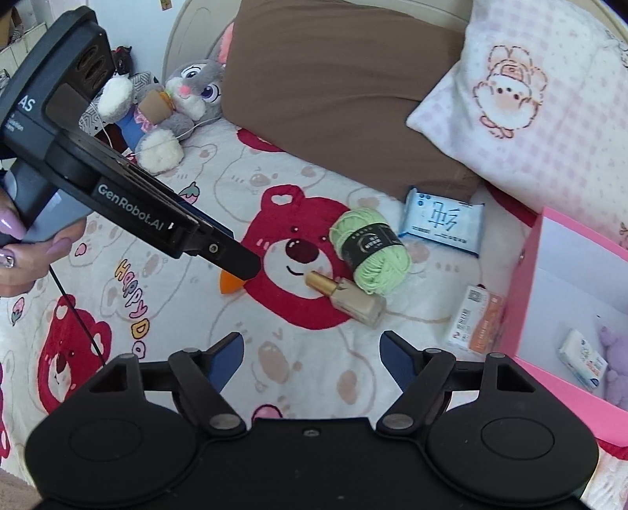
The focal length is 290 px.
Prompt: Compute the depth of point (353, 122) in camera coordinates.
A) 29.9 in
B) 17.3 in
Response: B) 17.3 in

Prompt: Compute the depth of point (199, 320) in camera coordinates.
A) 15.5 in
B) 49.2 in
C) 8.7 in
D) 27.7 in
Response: A) 15.5 in

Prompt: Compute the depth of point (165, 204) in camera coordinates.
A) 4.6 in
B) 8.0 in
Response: A) 4.6 in

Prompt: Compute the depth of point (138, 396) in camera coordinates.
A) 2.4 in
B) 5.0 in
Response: A) 2.4 in

